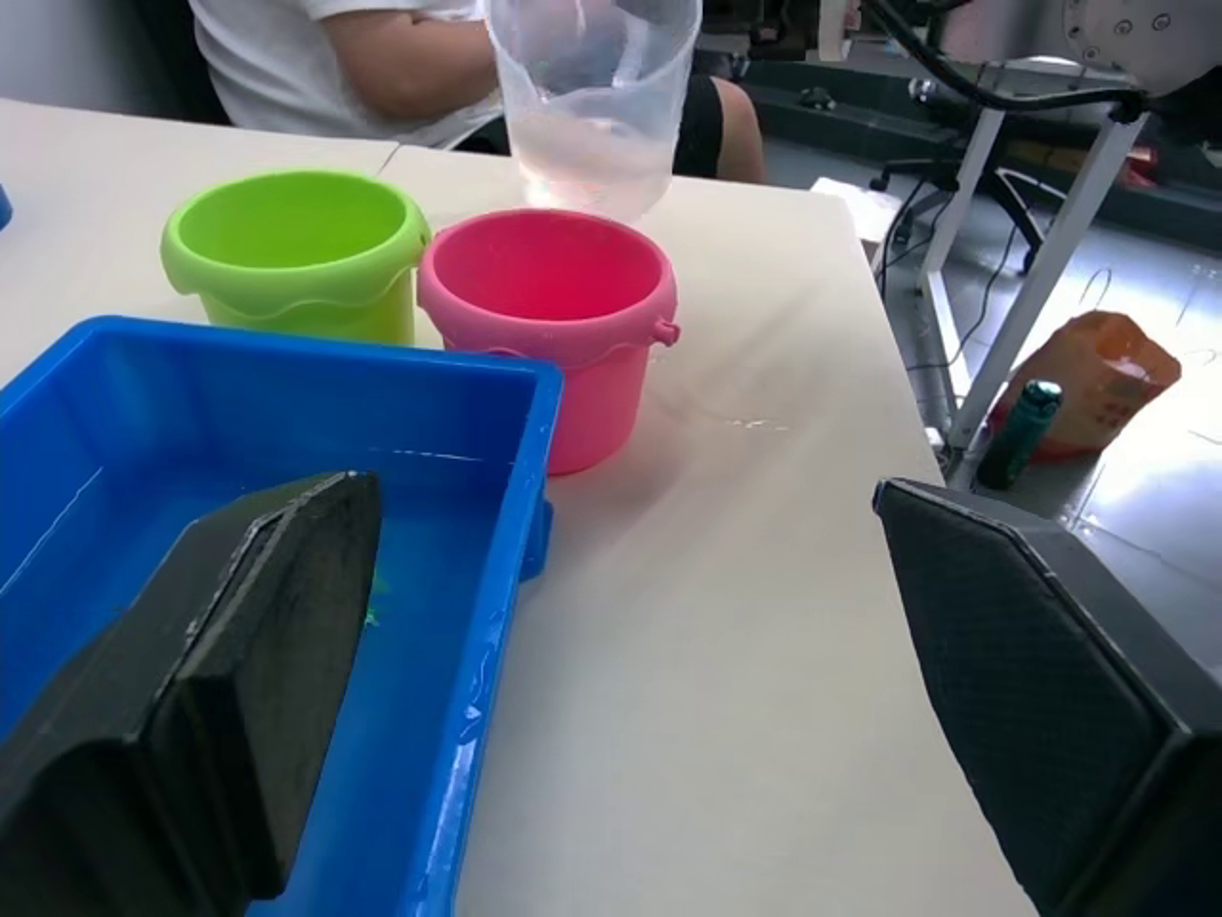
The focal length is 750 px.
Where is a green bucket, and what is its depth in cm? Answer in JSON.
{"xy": [298, 253], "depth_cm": 39.6}
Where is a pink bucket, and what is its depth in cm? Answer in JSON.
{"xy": [562, 287], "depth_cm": 38.7}
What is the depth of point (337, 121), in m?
0.865
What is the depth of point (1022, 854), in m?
0.071
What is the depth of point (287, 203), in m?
0.388
